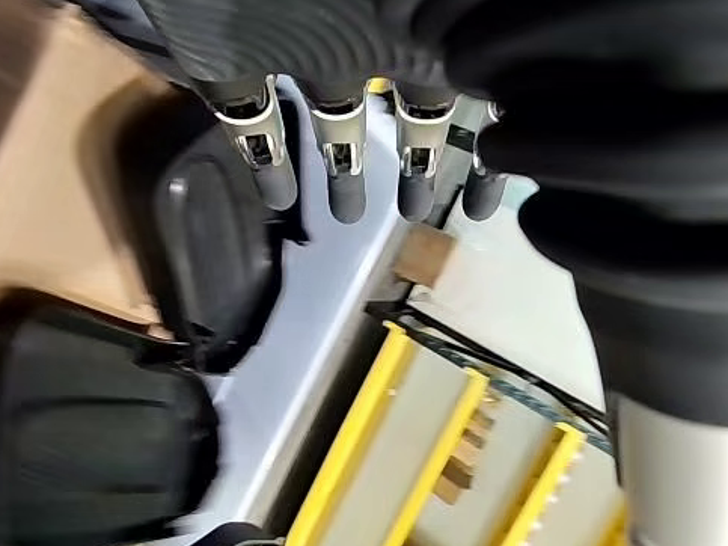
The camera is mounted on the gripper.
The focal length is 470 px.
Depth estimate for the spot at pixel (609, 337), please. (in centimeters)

roughly 6.2 centimeters

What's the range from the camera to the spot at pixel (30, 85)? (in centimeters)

roughly 22.9 centimeters

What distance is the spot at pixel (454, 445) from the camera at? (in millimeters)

roughly 1377 millimeters

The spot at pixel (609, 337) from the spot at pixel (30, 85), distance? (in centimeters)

roughly 26.9 centimeters

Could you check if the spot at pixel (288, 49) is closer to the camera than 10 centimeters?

yes

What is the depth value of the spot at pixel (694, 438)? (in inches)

roughly 2.3 inches

